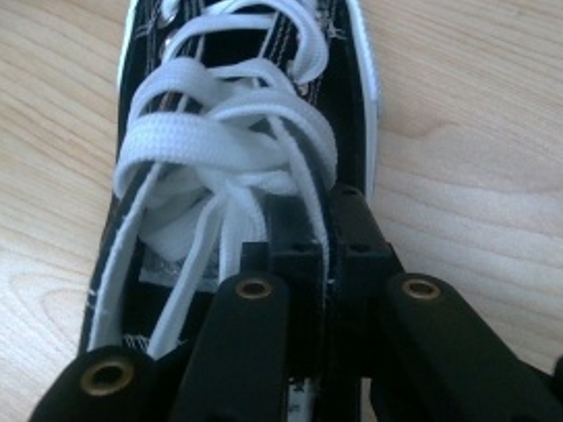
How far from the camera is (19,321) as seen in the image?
162 mm

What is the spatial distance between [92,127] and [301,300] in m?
0.136

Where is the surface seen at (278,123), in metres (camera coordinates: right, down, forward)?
(-0.001, -0.020, 0.104)

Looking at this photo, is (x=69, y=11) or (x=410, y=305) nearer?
(x=410, y=305)

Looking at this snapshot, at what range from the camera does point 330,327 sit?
8.4 centimetres

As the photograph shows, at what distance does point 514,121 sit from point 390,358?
0.142m

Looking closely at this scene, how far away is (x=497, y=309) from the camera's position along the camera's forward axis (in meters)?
0.161

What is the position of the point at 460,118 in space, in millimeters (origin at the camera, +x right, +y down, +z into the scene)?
(71, -36, 179)

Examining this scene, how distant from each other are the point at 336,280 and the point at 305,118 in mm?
42

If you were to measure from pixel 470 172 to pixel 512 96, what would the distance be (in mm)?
38

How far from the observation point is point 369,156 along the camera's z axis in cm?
14.8

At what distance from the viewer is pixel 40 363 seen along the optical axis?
158 millimetres

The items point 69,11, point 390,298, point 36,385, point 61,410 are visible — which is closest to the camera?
point 61,410

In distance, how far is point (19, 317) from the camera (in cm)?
16.2

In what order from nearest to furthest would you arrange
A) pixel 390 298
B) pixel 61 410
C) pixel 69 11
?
pixel 61 410 < pixel 390 298 < pixel 69 11

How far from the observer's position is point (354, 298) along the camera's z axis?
0.265ft

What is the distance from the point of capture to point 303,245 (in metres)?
0.085

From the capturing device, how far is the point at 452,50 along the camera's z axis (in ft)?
0.610

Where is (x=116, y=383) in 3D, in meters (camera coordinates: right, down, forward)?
(-0.021, 0.022, 0.058)

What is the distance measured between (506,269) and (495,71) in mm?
81

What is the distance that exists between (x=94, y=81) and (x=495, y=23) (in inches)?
6.72

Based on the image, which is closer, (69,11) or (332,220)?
(332,220)

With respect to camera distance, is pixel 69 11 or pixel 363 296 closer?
pixel 363 296
